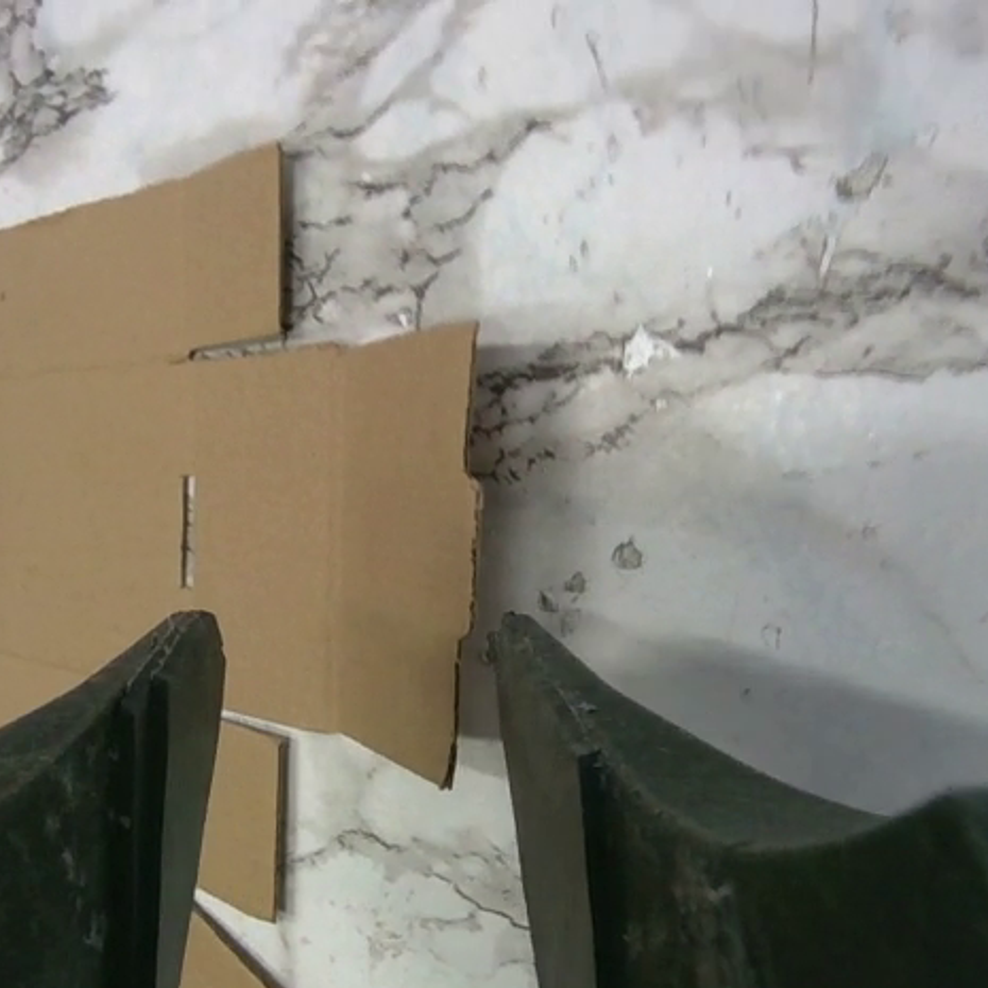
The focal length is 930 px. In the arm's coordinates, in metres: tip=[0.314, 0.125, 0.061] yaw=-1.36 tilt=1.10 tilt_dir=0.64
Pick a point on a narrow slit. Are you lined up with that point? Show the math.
Narrow slit: at (185, 477)
Spot straight below the gripper: (484, 623)
Offset right in the image ≈ -0.099 m
Offset up in the image ≈ 0.036 m
Image right, in the arm's axes = (cos(yaw), sin(yaw)) = (cos(-1.36), sin(-1.36)) = (0.209, -0.978)
Image up, in the arm's axes = (-sin(yaw), cos(yaw)) = (0.978, 0.209)
Move = offset right × image right + offset up × image up = -0.099 × (0.209, -0.978) + 0.036 × (0.978, 0.209) = (0.015, 0.104) m
Target = tip + move = (0.314, 0.125) + (0.015, 0.104) = (0.329, 0.229) m
Distance to move = √(0.015² + 0.104²) = 0.105 m
Lined up (within 0.02 m)? 0.105 ≥ 0.02, so no
